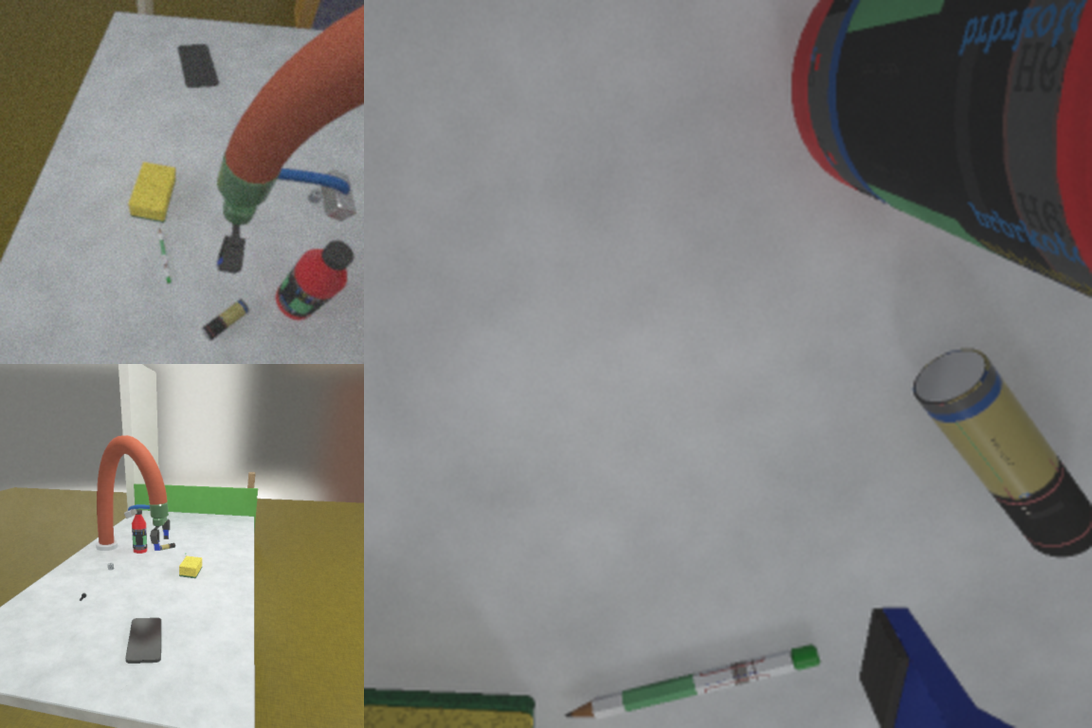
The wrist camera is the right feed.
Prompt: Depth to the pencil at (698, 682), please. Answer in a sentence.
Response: Relative to the camera, the pencil at (698, 682) sits at a depth of 22.7 centimetres.

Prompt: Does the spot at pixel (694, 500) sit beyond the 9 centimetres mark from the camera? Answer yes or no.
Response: Yes

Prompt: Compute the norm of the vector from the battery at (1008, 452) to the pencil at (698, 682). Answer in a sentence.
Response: Measured in 3D, the distance from the battery at (1008, 452) to the pencil at (698, 682) is 13.2 centimetres.

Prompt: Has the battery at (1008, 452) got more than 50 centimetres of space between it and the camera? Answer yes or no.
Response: No

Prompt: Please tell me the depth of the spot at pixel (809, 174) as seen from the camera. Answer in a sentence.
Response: By my estimate, the spot at pixel (809, 174) is 16.5 centimetres from the camera.

